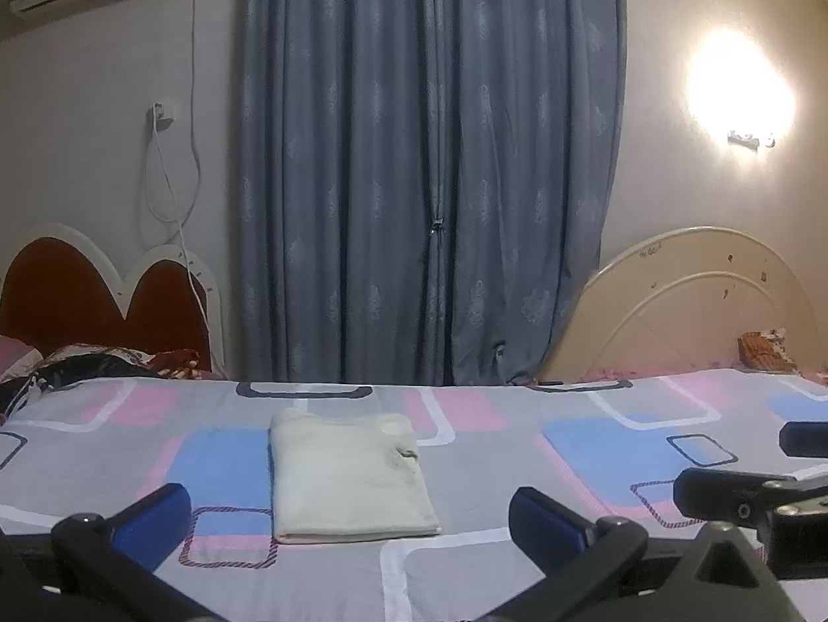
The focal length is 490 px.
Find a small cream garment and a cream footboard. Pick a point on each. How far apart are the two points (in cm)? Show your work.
Small cream garment: at (348, 477), depth: about 57.5 cm
Cream footboard: at (700, 302), depth: about 166.7 cm
Gap across the image: about 152.9 cm
Depth gap = 166.7 - 57.5 = 109.2 cm
Distance = sqrt(gap across the image^2 + depth gap^2) = sqrt(152.9^2 + 109.2^2) = 187.9 cm
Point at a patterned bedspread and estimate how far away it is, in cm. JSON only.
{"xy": [496, 454], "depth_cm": 65.6}
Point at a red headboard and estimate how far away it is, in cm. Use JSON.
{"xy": [95, 296], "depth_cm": 163.1}
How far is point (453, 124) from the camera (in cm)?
148.0
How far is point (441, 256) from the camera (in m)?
1.615
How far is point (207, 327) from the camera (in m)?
1.691
